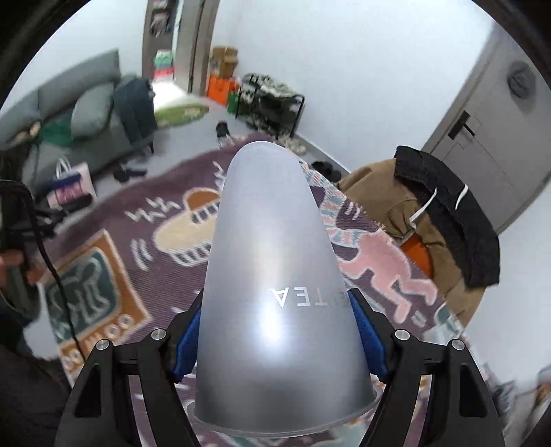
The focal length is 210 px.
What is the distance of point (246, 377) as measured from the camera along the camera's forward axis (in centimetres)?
6.4

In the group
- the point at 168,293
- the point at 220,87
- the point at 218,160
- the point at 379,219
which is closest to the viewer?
the point at 168,293

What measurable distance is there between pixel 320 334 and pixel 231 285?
4.3 cm

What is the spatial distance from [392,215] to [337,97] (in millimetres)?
1329

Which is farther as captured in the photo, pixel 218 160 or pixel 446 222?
pixel 446 222

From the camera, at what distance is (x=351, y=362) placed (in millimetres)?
70

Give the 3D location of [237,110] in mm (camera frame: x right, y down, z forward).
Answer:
(-424, -1306, 1888)

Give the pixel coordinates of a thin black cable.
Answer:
(52, 272)

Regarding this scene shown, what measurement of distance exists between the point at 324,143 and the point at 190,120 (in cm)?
135.2

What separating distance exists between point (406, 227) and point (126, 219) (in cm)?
68.1

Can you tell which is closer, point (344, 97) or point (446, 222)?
point (446, 222)

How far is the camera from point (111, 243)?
0.273 metres

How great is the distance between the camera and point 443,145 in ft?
3.325

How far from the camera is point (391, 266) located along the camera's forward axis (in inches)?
14.70

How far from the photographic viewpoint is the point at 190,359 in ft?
0.240

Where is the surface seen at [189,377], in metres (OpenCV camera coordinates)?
(-0.115, 0.182, 0.211)

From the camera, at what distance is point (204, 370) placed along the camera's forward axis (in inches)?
2.77

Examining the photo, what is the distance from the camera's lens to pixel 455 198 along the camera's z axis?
430 millimetres
